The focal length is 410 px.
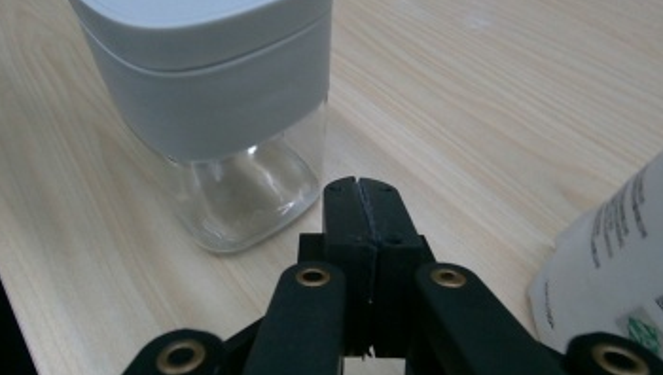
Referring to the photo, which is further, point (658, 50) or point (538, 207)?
point (658, 50)

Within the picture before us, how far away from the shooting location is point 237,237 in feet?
0.61

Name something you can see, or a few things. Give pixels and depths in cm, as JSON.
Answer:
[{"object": "jar", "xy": [213, 91], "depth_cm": 11.4}, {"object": "pouch", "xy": [648, 279], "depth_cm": 11.3}]

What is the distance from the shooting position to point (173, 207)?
201mm

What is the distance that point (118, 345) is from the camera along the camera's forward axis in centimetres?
16.0

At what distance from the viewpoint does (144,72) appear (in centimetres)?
10.6

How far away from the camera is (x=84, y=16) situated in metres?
0.11

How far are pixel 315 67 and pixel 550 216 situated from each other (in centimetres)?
14.9

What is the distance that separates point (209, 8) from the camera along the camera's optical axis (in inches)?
4.00

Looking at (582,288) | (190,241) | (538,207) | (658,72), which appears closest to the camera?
(582,288)

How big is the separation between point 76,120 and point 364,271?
223 mm

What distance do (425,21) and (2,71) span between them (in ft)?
0.96

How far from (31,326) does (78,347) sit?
0.075 ft

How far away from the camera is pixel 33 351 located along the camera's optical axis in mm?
157

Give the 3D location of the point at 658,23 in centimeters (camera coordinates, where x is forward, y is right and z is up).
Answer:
(33.4, 26.2, 13.2)

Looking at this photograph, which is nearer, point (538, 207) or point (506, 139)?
point (538, 207)

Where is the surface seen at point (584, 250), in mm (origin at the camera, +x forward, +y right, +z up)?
(143, 87, -22)

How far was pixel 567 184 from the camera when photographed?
22.5 cm
